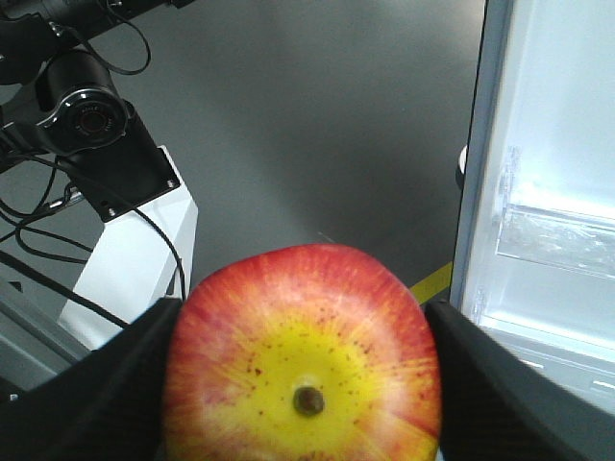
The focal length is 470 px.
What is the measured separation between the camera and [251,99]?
6.728 ft

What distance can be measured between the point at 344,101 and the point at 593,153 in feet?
4.98

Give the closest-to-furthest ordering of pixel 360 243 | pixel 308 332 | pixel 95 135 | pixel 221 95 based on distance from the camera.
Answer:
pixel 308 332 < pixel 95 135 < pixel 360 243 < pixel 221 95

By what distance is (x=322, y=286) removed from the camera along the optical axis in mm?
99

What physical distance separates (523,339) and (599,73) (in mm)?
447

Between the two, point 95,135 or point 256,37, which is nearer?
point 95,135

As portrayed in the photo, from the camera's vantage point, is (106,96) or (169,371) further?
(106,96)

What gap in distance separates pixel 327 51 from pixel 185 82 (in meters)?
0.68

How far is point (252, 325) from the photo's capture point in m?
0.09

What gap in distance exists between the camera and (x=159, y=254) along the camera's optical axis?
1.801 feet

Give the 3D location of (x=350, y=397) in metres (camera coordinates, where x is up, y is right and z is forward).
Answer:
(-0.035, 0.008, 0.091)

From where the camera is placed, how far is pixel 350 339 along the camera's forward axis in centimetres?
9.1

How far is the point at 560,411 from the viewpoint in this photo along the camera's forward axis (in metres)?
0.07

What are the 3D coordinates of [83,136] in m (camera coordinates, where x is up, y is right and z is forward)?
(0.073, -0.209, 0.444)

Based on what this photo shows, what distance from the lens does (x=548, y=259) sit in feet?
1.59

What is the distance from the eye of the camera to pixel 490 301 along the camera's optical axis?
0.71 meters

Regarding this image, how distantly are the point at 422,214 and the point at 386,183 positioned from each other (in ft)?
0.58

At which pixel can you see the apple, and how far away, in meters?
(303,354), 0.092 meters
